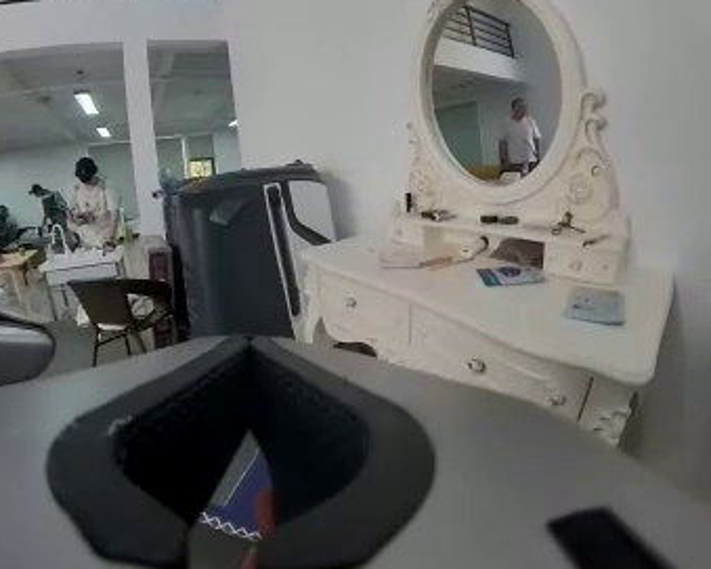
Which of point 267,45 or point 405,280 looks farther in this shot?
point 267,45

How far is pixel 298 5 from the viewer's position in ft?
4.14

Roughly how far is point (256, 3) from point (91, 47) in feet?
5.02

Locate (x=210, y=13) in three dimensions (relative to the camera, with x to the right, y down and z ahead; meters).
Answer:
(-1.168, -2.403, 1.937)

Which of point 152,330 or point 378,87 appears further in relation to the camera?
point 152,330

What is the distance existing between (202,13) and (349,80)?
207.1cm

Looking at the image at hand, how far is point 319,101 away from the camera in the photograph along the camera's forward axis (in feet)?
4.67

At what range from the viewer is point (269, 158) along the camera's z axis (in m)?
2.05

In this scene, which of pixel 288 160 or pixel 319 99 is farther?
pixel 288 160

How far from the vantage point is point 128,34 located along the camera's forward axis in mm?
1584

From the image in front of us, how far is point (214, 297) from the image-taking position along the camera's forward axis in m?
1.15

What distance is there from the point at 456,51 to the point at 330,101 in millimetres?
701

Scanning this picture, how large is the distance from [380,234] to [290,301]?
0.46m

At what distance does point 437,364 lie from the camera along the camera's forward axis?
0.77m

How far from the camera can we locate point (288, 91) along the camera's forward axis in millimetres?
1608

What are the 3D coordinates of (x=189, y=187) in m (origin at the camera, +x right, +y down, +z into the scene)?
(-0.609, -0.342, 1.029)

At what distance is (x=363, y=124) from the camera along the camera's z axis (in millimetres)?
1252

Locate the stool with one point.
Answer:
(244, 494)
